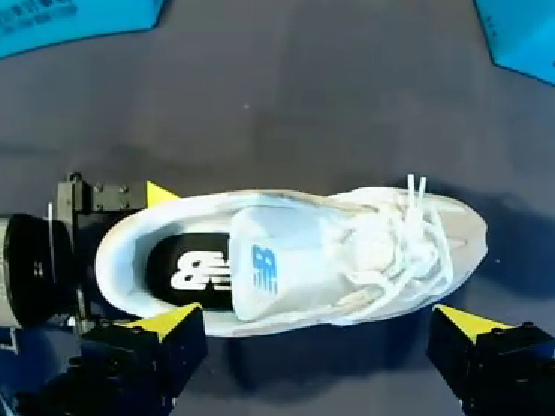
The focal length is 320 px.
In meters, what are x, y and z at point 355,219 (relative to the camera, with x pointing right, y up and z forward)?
(0.044, -0.007, 0.175)

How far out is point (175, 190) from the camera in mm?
271

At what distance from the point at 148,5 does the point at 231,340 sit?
13.22 inches

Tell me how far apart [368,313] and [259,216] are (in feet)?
0.28

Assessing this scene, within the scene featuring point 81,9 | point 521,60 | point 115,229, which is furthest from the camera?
point 521,60

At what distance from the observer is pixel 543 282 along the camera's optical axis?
26.9cm

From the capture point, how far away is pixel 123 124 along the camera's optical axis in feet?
0.91

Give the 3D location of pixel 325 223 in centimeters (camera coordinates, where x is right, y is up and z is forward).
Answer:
(2.6, -0.9, 17.3)

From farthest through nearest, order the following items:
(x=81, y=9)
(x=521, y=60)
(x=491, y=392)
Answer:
(x=521, y=60), (x=81, y=9), (x=491, y=392)

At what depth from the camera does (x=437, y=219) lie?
0.623 feet

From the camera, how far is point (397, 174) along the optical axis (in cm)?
27.7

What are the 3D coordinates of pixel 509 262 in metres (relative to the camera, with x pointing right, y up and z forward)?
(0.248, -0.063, 0.271)

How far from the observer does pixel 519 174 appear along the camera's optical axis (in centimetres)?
28.2

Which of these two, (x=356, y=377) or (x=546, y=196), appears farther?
(x=546, y=196)

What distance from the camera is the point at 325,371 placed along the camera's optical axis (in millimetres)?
257

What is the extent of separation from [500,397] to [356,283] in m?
0.12

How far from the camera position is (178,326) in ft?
0.31

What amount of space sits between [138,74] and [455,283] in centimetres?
35.1

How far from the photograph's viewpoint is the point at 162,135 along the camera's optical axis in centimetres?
27.6

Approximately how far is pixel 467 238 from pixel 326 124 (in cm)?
15.9

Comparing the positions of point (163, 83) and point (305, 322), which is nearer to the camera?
point (305, 322)

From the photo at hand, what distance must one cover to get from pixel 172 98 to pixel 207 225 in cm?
14.0

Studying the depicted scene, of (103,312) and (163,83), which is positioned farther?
(163,83)
